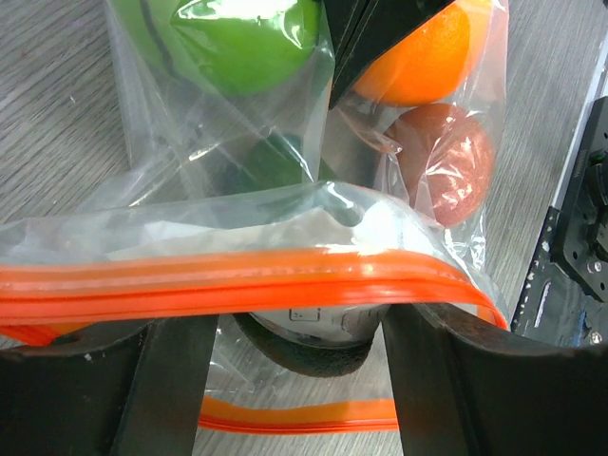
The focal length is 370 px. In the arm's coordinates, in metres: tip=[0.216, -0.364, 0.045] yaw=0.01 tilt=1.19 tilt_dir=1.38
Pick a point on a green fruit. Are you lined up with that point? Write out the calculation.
Green fruit: pixel (233, 47)
Spot straight below the gripper: (271, 279)
Offset right in the image ≈ -0.040 m
Offset up in the image ≈ 0.066 m
Image right, in the arm's axes = (cos(yaw), sin(yaw)) = (cos(0.01), sin(0.01)) = (1.000, 0.010)
Image up, in the arm's axes = (-sin(yaw), cos(yaw)) = (-0.010, 1.000)
Move = offset right × image right + offset up × image up = -0.040 × (1.000, 0.010) + 0.066 × (-0.010, 1.000) = (-0.041, 0.066) m
New position = tip + move = (0.216, -0.364) + (-0.041, 0.066) = (0.175, -0.298) m
Length of the move = √((-0.041)² + 0.066²) = 0.078 m
Lined up (within 0.02 m)? 0.078 ≥ 0.02, so no
